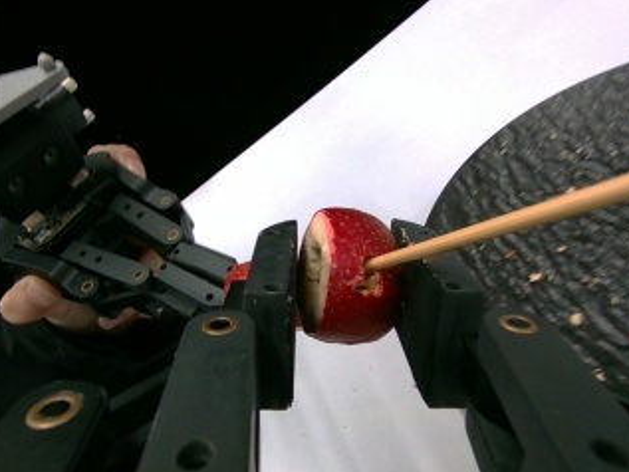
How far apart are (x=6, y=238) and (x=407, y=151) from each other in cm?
25.7

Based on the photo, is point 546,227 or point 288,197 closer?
point 546,227

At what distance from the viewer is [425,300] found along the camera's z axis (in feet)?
0.272

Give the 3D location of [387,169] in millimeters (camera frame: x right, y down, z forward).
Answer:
(55, -50, 327)

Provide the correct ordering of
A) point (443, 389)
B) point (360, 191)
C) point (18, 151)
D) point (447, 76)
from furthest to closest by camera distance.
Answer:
1. point (447, 76)
2. point (360, 191)
3. point (18, 151)
4. point (443, 389)

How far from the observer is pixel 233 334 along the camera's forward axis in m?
0.068

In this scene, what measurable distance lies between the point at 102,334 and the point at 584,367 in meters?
0.250

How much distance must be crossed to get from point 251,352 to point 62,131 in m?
0.158

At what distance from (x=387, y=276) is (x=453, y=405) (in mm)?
28

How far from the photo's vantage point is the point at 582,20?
305 mm

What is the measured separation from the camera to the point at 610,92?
21.5cm

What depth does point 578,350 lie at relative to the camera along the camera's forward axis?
15.5 cm

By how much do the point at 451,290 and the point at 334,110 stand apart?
0.414 meters

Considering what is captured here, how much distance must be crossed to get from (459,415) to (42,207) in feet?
0.650

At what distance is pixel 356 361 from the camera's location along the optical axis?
22.7 cm

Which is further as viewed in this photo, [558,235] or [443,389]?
[558,235]

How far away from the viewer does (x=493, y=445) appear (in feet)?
0.216

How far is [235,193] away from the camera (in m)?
0.473

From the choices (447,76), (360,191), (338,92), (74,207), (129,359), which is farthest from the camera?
(338,92)

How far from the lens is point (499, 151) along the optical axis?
9.23 inches

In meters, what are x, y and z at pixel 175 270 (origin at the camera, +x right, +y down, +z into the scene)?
(-0.053, 0.013, 0.166)

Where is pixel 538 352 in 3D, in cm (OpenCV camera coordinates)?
(3.2, 1.7, 6.2)

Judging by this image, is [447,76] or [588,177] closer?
[588,177]
